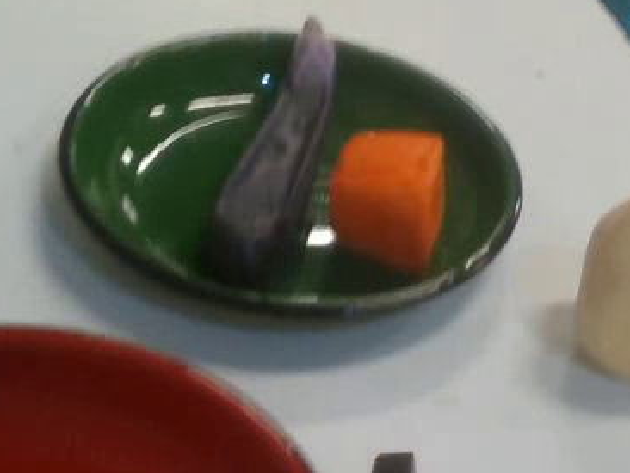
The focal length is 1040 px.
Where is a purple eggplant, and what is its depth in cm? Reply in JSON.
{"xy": [255, 222], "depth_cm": 46.1}
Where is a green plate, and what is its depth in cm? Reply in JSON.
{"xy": [152, 141], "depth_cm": 54.4}
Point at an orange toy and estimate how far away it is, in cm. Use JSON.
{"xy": [389, 171], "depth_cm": 47.7}
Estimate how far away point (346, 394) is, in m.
0.451
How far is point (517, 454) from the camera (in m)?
0.445
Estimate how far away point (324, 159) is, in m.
0.565
